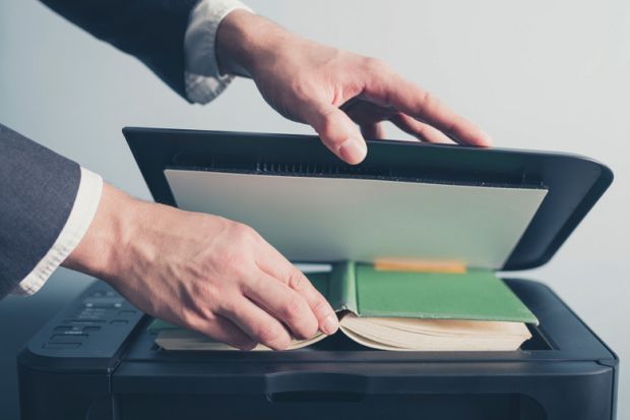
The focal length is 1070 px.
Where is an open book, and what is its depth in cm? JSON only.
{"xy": [402, 311], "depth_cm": 76.9}
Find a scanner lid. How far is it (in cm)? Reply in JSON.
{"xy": [375, 196], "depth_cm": 79.4}
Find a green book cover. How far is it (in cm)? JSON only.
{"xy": [415, 295], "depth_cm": 80.9}
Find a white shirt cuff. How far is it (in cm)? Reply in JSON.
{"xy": [66, 233], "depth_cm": 71.0}
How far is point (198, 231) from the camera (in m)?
0.749
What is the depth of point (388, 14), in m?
1.076
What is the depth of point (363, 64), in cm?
87.2
